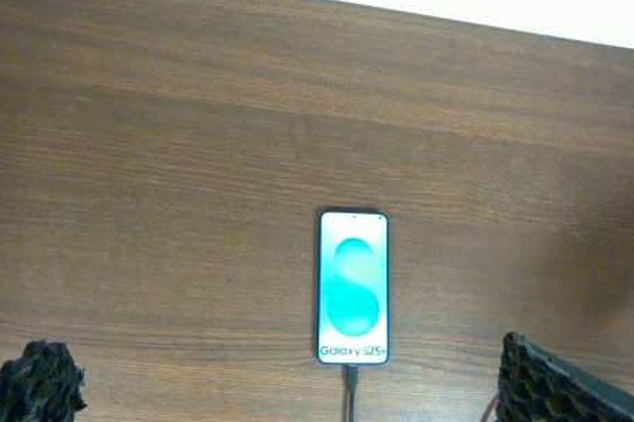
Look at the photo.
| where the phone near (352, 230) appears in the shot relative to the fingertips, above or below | above |
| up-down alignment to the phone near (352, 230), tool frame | down 161 mm |
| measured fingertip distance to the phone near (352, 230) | 393 mm |
